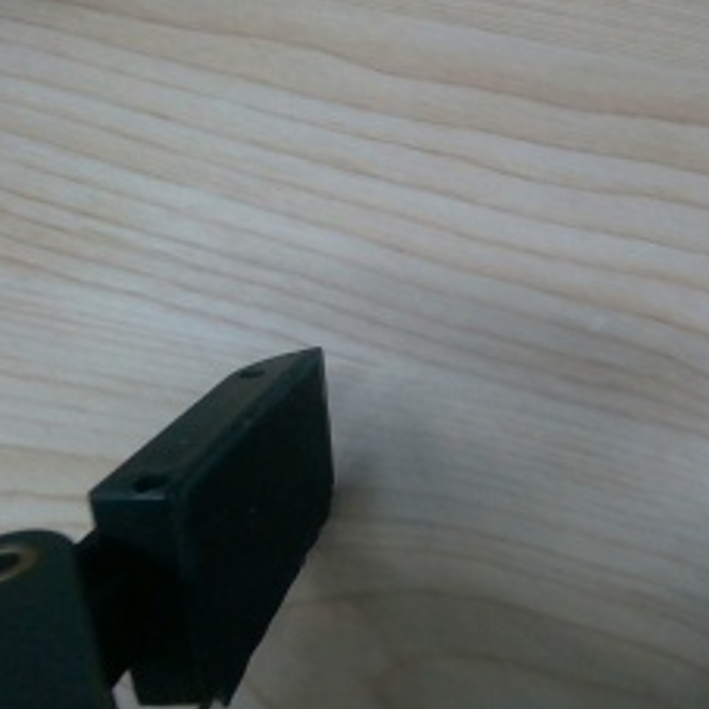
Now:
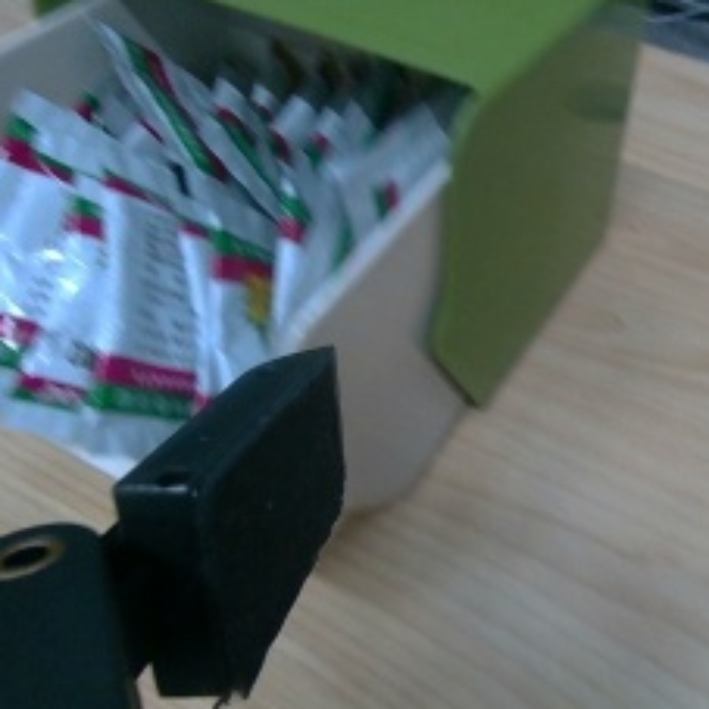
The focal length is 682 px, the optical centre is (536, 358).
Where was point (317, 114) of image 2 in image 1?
out of view
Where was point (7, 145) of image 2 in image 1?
out of view
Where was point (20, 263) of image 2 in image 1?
out of view
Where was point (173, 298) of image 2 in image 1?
out of view
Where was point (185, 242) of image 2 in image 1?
out of view
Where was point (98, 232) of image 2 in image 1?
out of view
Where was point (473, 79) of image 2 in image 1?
out of view
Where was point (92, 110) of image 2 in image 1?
out of view
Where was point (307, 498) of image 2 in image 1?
on the gripper
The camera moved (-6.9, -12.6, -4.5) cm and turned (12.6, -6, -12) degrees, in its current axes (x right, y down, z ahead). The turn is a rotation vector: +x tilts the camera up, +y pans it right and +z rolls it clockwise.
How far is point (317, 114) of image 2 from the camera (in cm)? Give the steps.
Same point in image 1: out of view, so can't triangulate
Depth ≈ 20.8 cm
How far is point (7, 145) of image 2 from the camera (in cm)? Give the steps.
Same point in image 1: out of view, so can't triangulate
Depth ≈ 18.6 cm
